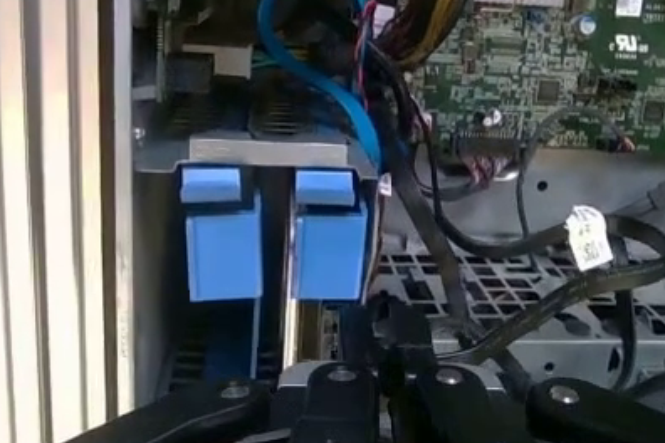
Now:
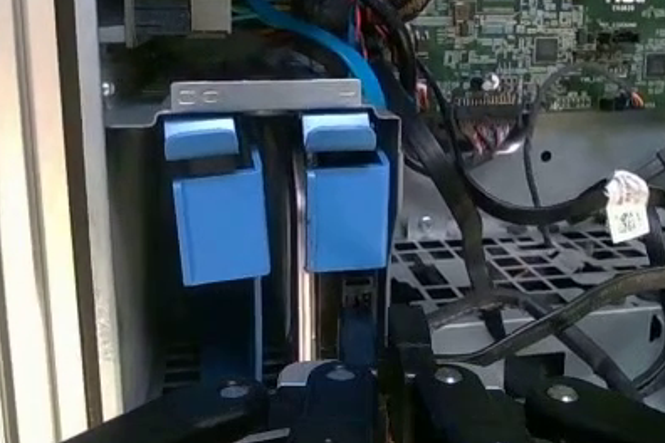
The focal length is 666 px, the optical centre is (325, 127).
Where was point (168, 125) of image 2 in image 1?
[186, 171]
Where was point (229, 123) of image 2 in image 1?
[235, 173]
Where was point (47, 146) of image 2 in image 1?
[90, 143]
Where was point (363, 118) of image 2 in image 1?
[347, 176]
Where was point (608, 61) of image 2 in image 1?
[607, 104]
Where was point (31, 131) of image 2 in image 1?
[76, 129]
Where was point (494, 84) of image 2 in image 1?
[495, 119]
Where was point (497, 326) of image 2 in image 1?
[468, 344]
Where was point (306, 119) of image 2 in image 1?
[299, 175]
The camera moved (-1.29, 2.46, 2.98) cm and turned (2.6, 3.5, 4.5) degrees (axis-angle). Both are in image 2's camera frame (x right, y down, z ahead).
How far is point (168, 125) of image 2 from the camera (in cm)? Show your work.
Same point in image 1: (186, 171)
Lens distortion: small
Without the rotation = (186, 171) rotated by (-2.6, -3.5, -4.5) degrees = (147, 215)
Parallax in y = 215 - 125 = 90 px
Pixels from centre = 215 - 127 = 88 px
Depth = (focal length · move down - pixels from centre · move ahead) / parallax = (666 · 2.46 - 88 · 2.98) / 90 = (1638.36 - 262.24) / 90 = 1376.12 / 90 = 15.3 cm
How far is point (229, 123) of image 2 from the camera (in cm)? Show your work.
Same point in image 1: (235, 173)
Lens distortion: small
Without the rotation = (235, 173) rotated by (-2.6, -3.5, -4.5) degrees = (198, 213)
Parallax in y = 213 - 123 = 90 px
Pixels from centre = 213 - 127 = 86 px
Depth = (focal length · move down - pixels from centre · move ahead) / parallax = (666 · 2.46 - 86 · 2.98) / 90 = (1638.36 - 256.28) / 90 = 1382.08 / 90 = 15.4 cm
